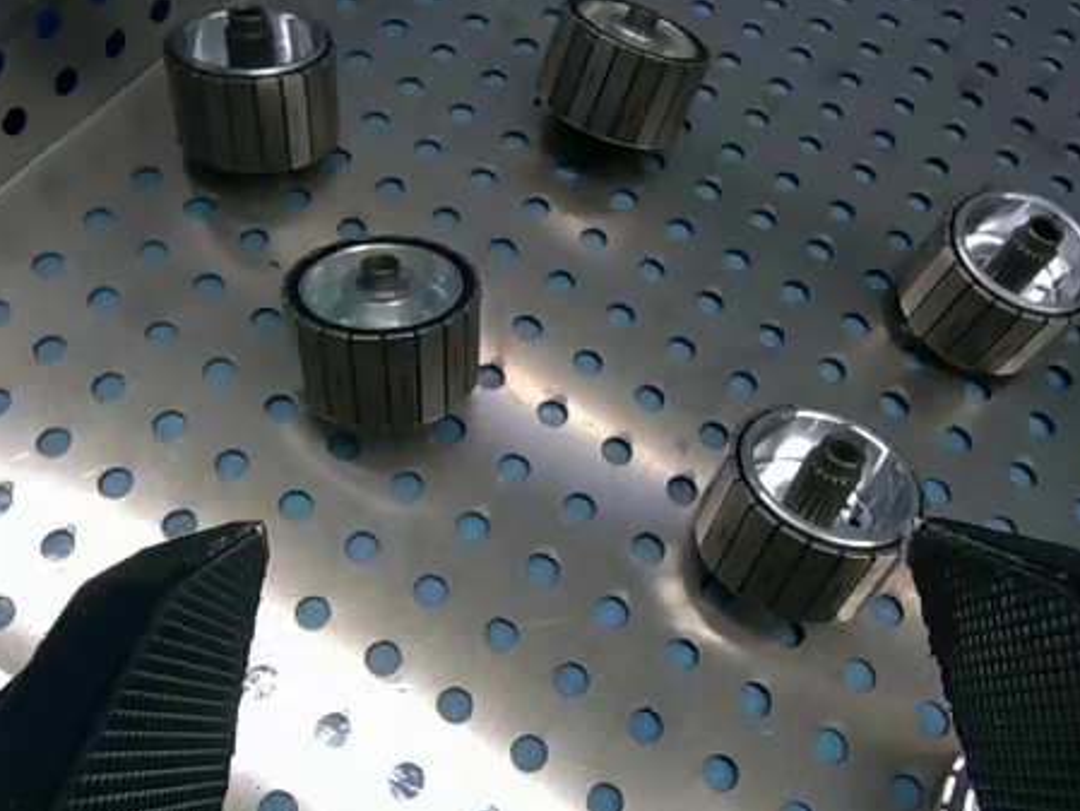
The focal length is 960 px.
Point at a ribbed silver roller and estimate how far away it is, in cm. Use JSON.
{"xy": [621, 75], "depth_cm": 22.9}
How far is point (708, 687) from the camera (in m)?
0.183
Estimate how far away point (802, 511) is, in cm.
17.9
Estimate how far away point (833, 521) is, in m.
0.183
